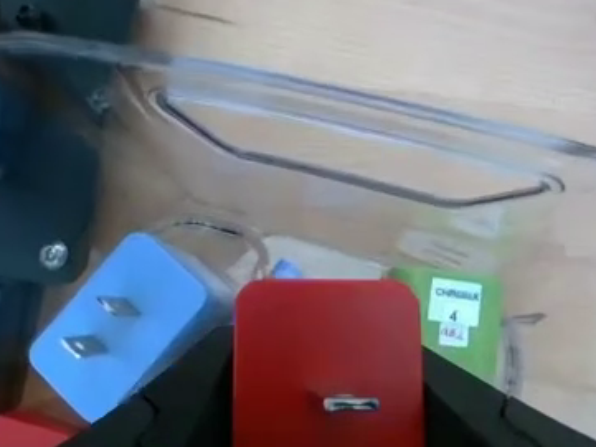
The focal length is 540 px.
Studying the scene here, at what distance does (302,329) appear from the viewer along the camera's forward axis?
0.08m

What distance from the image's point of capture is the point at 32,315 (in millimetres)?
181

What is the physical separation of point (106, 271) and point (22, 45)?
96 millimetres

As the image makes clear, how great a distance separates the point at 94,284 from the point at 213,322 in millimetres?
33

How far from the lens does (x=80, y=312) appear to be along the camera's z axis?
0.14 meters

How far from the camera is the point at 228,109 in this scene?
202 mm

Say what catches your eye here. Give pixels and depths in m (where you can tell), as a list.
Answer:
- blue block (126,327): 0.134 m
- green block (448,309): 0.151 m
- clear bin (218,94)
- red block (324,370): 0.078 m

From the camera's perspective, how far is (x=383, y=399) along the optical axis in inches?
3.04

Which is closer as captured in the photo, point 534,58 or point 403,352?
point 403,352

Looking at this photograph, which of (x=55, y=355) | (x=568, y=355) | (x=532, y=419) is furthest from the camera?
(x=568, y=355)

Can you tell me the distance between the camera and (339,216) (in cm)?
19.4

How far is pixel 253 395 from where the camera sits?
7.7cm

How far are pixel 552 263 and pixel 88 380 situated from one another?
0.504 ft

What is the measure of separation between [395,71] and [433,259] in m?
0.07

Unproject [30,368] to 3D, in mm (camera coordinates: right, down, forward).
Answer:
(-95, 51, 179)

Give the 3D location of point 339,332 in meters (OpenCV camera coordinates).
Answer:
(0.006, 0.016, 0.079)

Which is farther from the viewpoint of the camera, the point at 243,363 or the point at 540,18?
the point at 540,18

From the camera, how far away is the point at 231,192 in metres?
0.20
